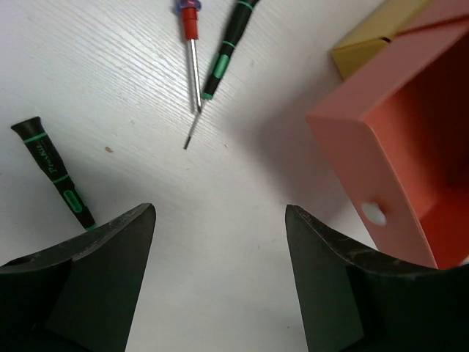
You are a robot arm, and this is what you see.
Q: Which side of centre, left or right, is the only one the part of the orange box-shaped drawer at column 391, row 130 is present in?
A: right
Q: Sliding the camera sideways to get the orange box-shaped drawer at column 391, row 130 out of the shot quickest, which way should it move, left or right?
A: left
